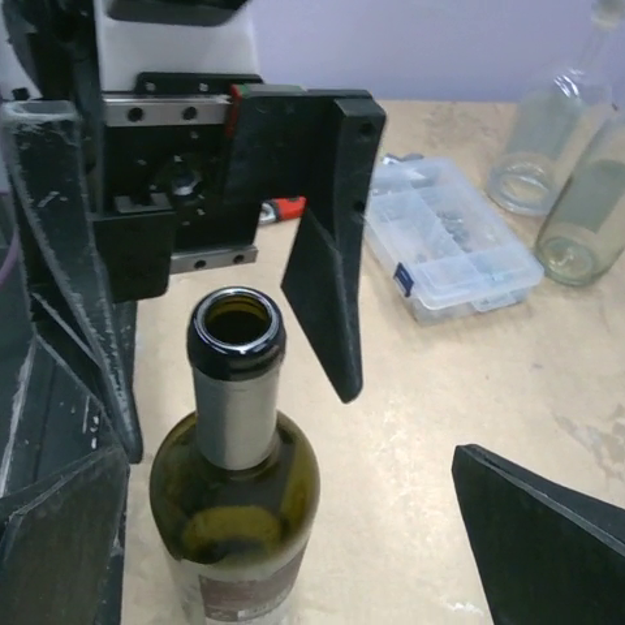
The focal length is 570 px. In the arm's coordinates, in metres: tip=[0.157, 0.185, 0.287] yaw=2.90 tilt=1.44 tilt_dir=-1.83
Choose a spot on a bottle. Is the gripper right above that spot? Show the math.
Bottle: pixel (233, 468)
Where the gripper would land: (267, 585)
Gap right in the image ≈ -0.015 m
Gap up in the image ≈ 0.025 m
Image right, in the arm's axes = (cos(yaw), sin(yaw)) = (cos(2.90), sin(2.90)) = (-0.971, 0.239)
Image up, in the arm's axes = (-sin(yaw), cos(yaw)) = (-0.239, -0.971)
Move = gap right × image right + gap up × image up = -0.015 × (-0.971, 0.239) + 0.025 × (-0.239, -0.971) = (0.009, -0.028) m
Goal = tip + move = (0.157, 0.185) + (0.009, -0.028) = (0.166, 0.157) m
Distance to move = √(0.009² + (-0.028)²) = 0.029 m
Lined up (within 0.02 m)? 0.029 ≥ 0.02, so no
